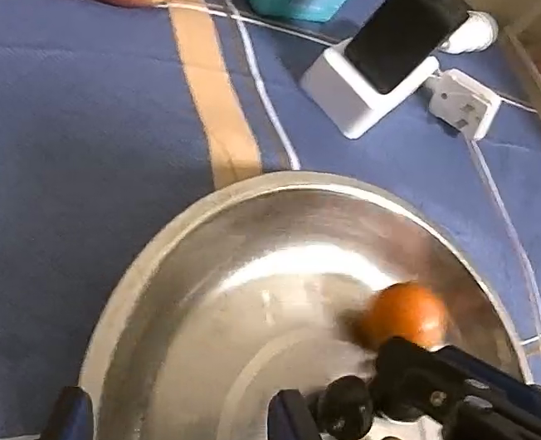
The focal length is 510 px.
Let me know the depth of the steel bowl seen at (x=225, y=231). Give it in cm. (Use "None" if it's out of view.) 19.5 centimeters
Quick one: depth of the spot at pixel (x=223, y=277)? Give it in cm. 20.5 centimeters
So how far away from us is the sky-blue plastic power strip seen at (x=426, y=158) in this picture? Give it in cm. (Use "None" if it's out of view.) None
